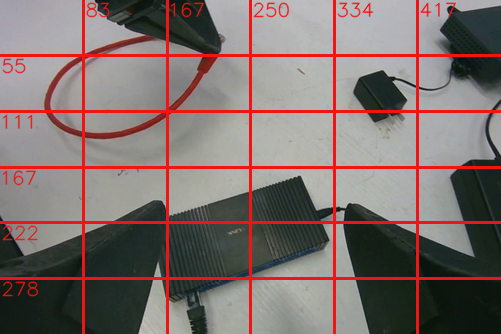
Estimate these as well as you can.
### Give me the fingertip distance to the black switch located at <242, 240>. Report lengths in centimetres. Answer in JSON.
{"estimate_cm": 11.8}

